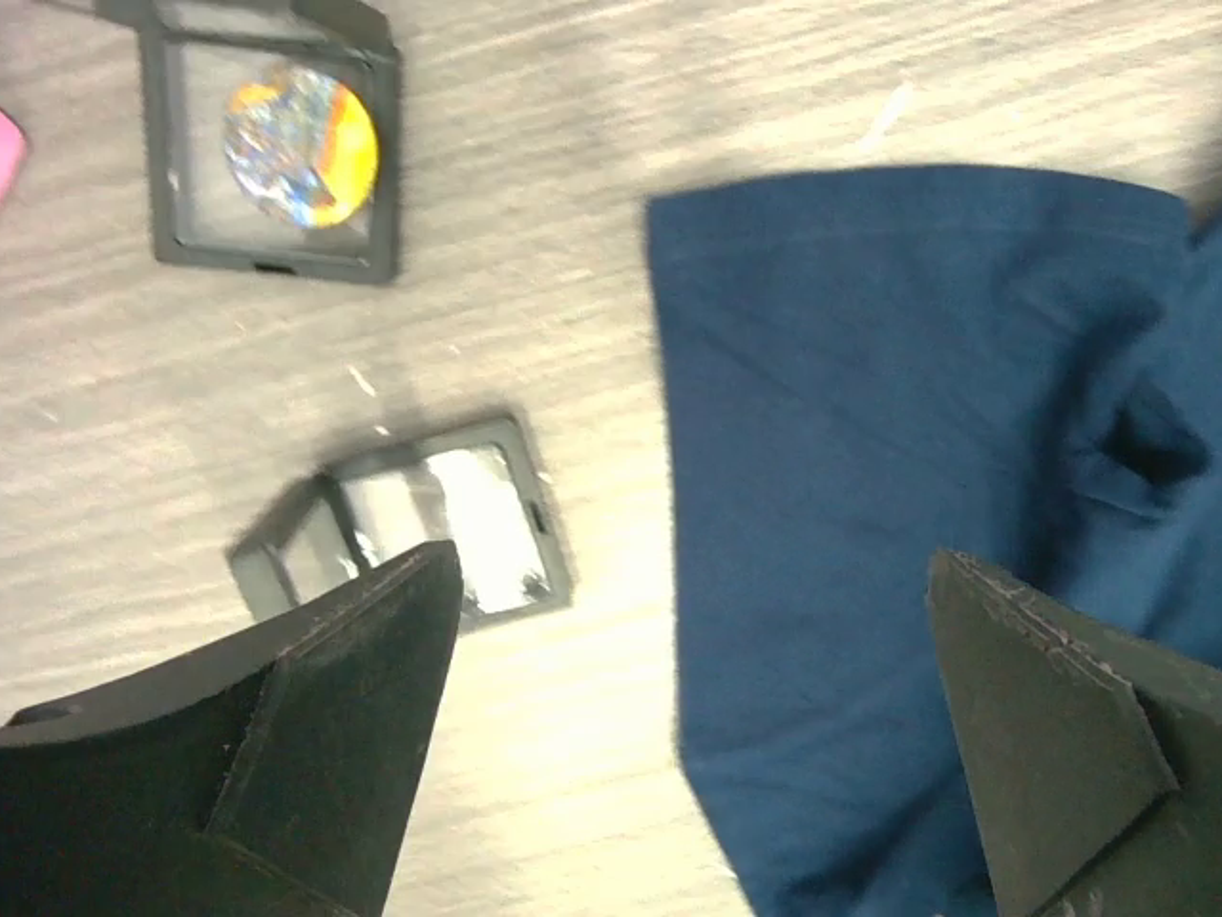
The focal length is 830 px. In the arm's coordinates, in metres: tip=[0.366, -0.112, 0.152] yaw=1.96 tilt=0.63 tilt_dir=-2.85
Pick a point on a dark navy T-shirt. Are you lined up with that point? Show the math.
Dark navy T-shirt: at (1163, 363)
Spot straight below the gripper: (666, 418)
Gap right in the image ≈ 0.168 m
Gap up in the image ≈ 0.019 m
Image right, in the arm's axes = (cos(yaw), sin(yaw)) = (cos(1.96), sin(1.96)) = (-0.379, 0.925)
Image up, in the arm's axes = (-sin(yaw), cos(yaw)) = (-0.925, -0.379)
Move = gap right × image right + gap up × image up = 0.168 × (-0.379, 0.925) + 0.019 × (-0.925, -0.379) = (-0.081, 0.148) m
New position = tip + move = (0.366, -0.112) + (-0.081, 0.148) = (0.285, 0.036) m
Distance to move = √((-0.081)² + 0.148²) = 0.169 m
Lined up (within 0.02 m)? 0.169 ≥ 0.02, so no
